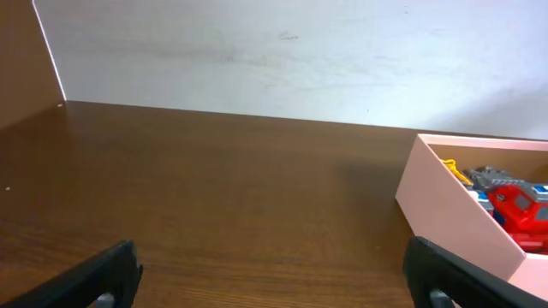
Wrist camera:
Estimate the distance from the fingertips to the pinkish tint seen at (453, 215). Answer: ~24.2 centimetres.
